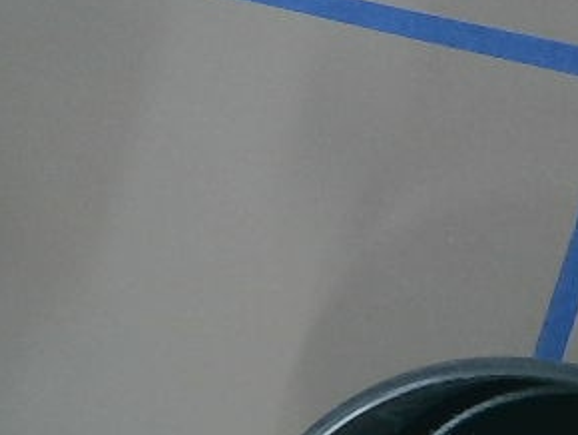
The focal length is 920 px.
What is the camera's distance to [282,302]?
0.351 m

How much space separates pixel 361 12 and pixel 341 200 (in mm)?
72

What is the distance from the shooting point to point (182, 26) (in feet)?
1.273

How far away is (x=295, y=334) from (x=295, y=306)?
1.0 centimetres

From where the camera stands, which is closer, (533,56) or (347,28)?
(533,56)

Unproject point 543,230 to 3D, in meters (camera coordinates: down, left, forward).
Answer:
(0.004, -0.087, 0.308)

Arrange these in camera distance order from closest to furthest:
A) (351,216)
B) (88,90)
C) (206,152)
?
(351,216)
(206,152)
(88,90)

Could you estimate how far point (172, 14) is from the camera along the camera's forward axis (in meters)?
0.391

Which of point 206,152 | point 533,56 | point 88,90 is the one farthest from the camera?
point 88,90

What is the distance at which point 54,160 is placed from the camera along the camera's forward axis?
41.0cm

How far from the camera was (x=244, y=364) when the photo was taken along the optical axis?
14.01 inches

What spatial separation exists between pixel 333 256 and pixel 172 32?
0.120 m

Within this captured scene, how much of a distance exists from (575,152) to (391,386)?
0.119 meters

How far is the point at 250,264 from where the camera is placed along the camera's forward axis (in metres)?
0.360

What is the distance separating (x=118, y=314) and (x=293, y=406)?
8.8cm

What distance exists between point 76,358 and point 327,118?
0.146 meters

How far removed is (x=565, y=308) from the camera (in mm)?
301

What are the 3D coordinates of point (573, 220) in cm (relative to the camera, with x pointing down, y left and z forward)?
(0.1, -9.6, 30.3)

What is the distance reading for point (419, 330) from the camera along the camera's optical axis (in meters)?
0.324

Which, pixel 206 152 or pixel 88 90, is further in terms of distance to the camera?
pixel 88 90

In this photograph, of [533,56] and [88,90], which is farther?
[88,90]

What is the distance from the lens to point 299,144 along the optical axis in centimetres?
35.6

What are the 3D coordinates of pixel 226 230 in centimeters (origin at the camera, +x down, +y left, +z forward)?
(0.5, 2.4, 36.6)
